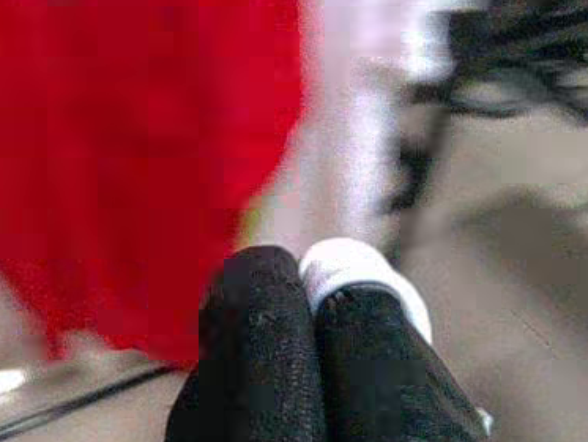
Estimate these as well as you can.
Which is nearer in depth, the spot at pixel (257, 327) or the spot at pixel (388, 104)? Reply in plain English. -> In the depth comparison of the spot at pixel (257, 327) and the spot at pixel (388, 104), the closer one is the spot at pixel (257, 327).
Which is nearer in depth, the spot at pixel (347, 93) or the spot at pixel (468, 412)? Reply in plain English. -> In the depth comparison of the spot at pixel (347, 93) and the spot at pixel (468, 412), the closer one is the spot at pixel (468, 412).
Where along the depth axis is the spot at pixel (306, 387), counting from the camera? Reply in plain English. -> The range from the camera to the spot at pixel (306, 387) is 6.4 cm.
Distance of the spot at pixel (246, 373) relative to the spot at pixel (388, 104)? Reply in plain English. -> Taking depth into account, the spot at pixel (388, 104) and the spot at pixel (246, 373) are 50.8 cm apart.
Compute the depth of the spot at pixel (246, 373) in camera coordinates. Reply in plain English. -> Relative to the camera, the spot at pixel (246, 373) sits at a depth of 6.4 cm.
